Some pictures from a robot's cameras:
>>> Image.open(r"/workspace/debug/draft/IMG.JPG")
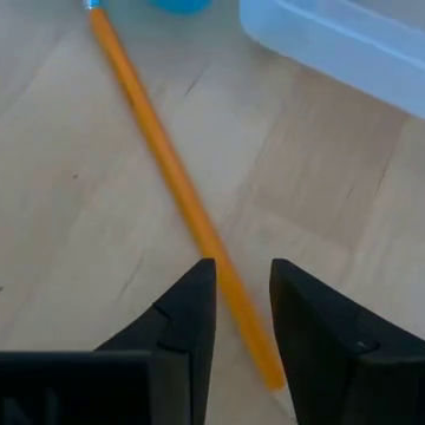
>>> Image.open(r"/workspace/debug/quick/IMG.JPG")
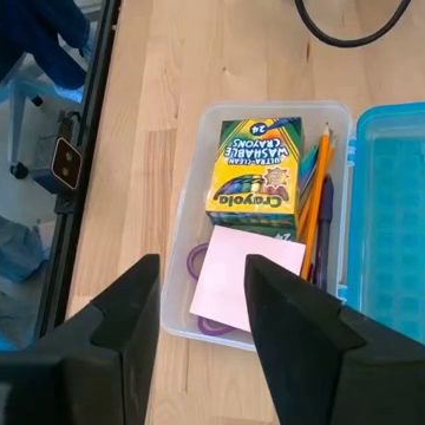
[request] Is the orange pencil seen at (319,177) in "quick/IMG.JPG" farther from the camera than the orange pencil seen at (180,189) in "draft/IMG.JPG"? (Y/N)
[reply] Y
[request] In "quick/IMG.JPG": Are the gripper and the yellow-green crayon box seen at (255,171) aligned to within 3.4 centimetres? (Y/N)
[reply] N
